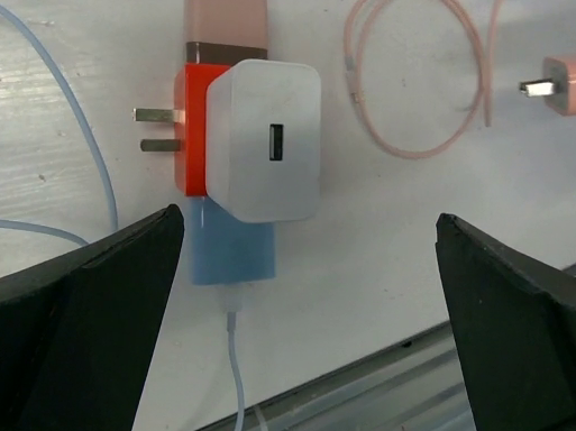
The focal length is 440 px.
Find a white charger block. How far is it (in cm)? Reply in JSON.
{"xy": [264, 103], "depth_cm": 14.6}
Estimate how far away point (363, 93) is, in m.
0.291
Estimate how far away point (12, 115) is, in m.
0.214
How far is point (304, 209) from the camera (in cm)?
15.3
